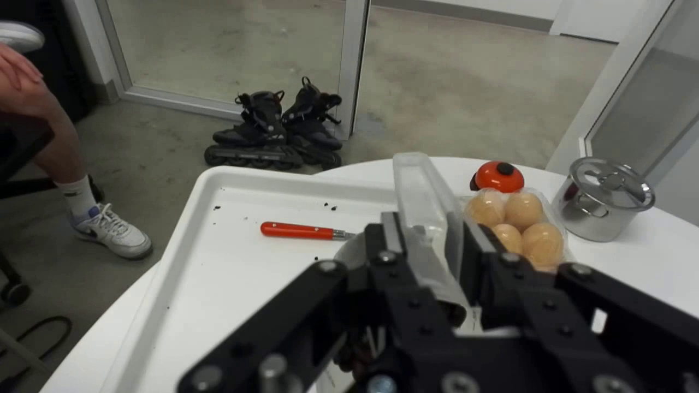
Prompt: Pick the nearer of point (184, 129) and point (579, 201).
Response: Point (579, 201)

Prompt: How far does the camera sit from point (246, 109)?
Response: 5.2 feet

Prompt: Taking depth into account, what's the distance between point (491, 28) and point (184, 129)?
Response: 7.5 feet

Prompt: How far back from the lens is point (491, 28)?
Response: 9.5 feet

Prompt: How far is point (132, 87) from where the picture was taken?
Response: 6.3 feet

Prompt: Which one is more in the foreground, point (252, 140) or point (530, 35)?
Response: Point (252, 140)

